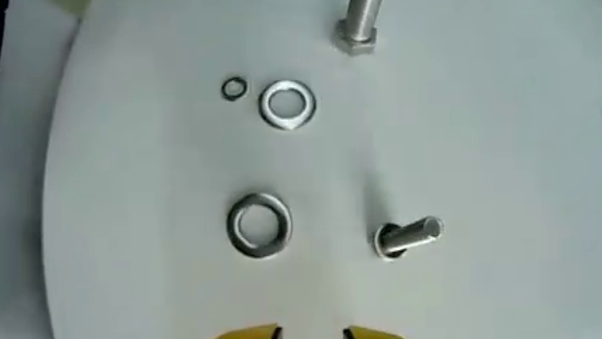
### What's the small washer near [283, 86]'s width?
1.3 inches.

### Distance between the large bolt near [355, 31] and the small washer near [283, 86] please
2.5 inches.

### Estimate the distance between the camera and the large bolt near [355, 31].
7.0 inches.

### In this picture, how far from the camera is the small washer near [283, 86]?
7.1 inches.

